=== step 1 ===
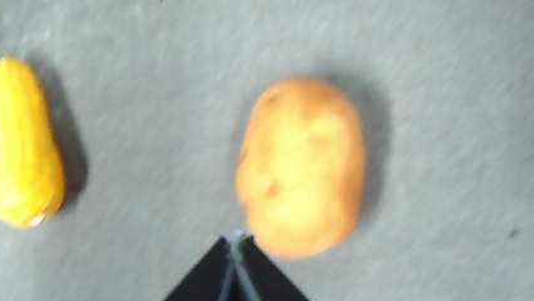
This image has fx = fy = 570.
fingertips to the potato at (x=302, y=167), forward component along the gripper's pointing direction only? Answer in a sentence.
The potato at (x=302, y=167) is 12.6 cm ahead.
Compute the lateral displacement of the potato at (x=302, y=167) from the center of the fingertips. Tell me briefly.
2.9 cm to the right, approximately.
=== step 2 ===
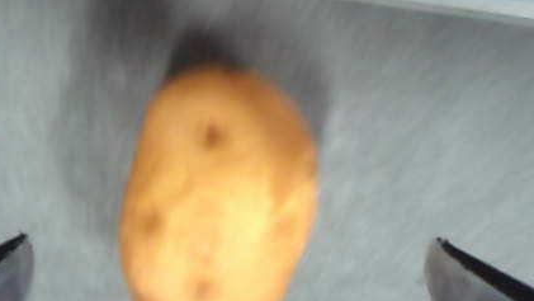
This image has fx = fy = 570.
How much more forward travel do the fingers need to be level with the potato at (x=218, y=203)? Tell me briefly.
3.0 cm ahead.
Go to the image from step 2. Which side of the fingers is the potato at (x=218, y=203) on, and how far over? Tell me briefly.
0.6 cm to the left.
